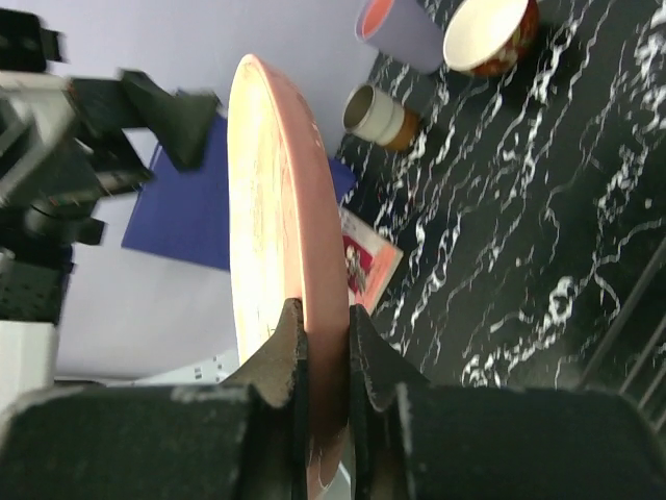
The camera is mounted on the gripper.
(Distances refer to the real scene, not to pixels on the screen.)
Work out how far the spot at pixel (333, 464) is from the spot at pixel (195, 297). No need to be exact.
It's about 0.77 m.

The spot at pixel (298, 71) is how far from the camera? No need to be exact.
0.74 m.

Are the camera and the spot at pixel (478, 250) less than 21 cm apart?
Nope.

